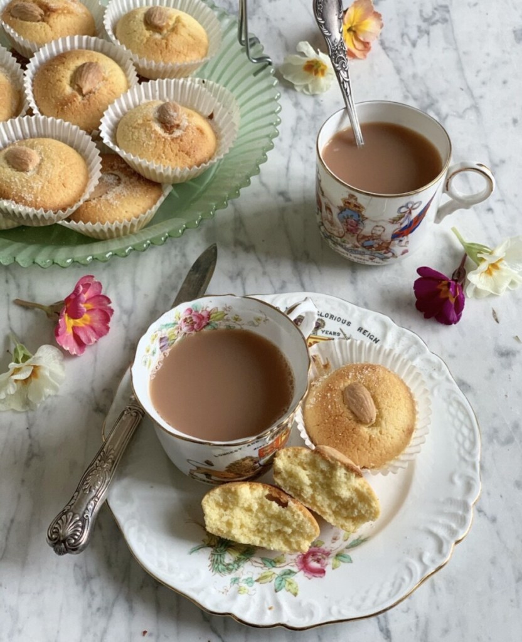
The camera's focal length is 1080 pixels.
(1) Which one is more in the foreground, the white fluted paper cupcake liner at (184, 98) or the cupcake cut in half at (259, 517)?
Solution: The cupcake cut in half
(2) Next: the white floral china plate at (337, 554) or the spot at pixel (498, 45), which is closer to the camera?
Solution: The white floral china plate at (337, 554)
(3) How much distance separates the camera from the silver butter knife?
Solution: 52.1 centimeters
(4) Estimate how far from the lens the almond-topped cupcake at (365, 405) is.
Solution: 52.1 centimeters
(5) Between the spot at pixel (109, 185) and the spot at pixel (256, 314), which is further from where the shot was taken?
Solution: The spot at pixel (109, 185)
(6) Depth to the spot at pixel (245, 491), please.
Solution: 49.9 centimeters
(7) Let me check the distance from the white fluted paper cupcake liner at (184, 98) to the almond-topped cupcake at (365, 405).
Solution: 24.0 centimeters
